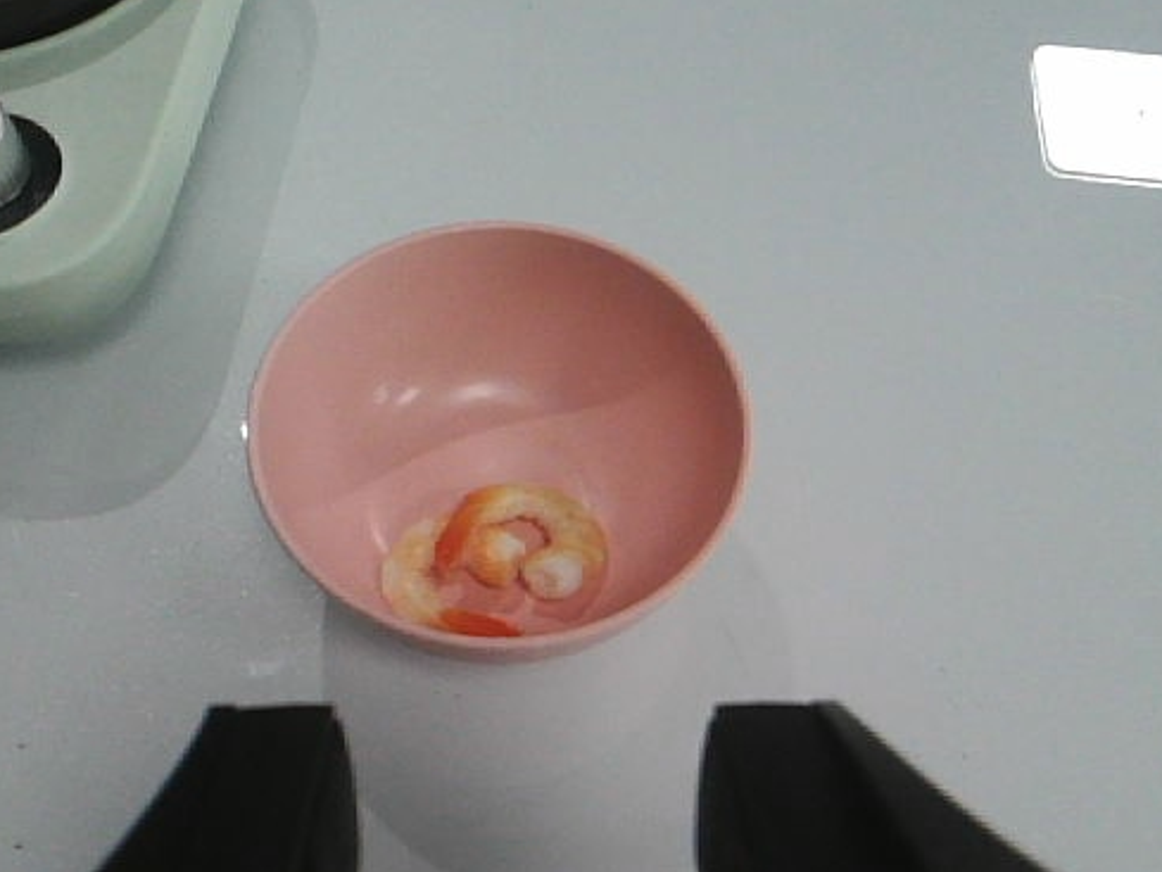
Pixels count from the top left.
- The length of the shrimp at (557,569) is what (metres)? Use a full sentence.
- Tip to tip, the shrimp at (557,569) measures about 0.046 metres.
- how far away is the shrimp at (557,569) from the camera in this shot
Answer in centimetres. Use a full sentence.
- Measured from the camera, the shrimp at (557,569) is 32.8 centimetres away.
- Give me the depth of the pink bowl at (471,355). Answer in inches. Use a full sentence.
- Seen from the camera, the pink bowl at (471,355) lies at a depth of 14.2 inches.
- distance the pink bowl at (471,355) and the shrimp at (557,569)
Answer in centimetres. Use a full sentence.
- Measured point to point, the pink bowl at (471,355) and the shrimp at (557,569) are 7.6 centimetres apart.
